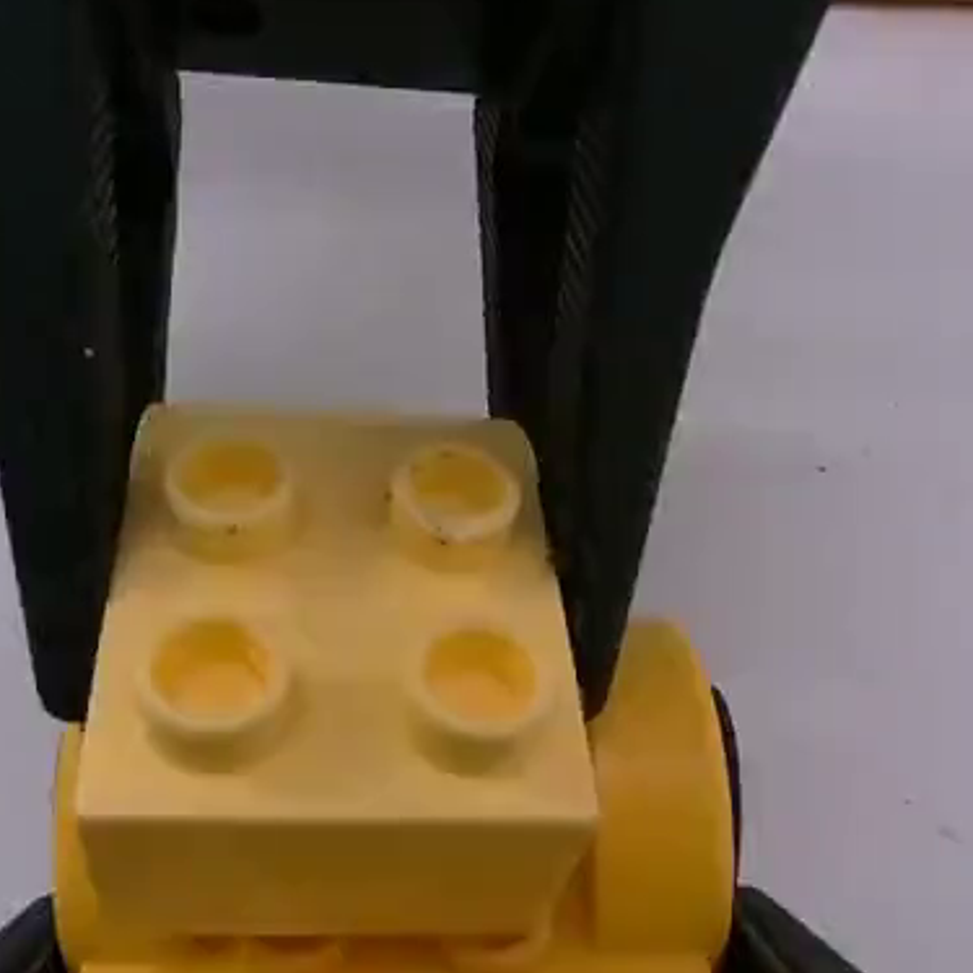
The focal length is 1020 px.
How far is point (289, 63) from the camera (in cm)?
12.2
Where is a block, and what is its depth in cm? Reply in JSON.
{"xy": [333, 745], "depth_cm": 7.0}
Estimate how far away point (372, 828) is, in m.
0.068
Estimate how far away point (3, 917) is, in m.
0.109
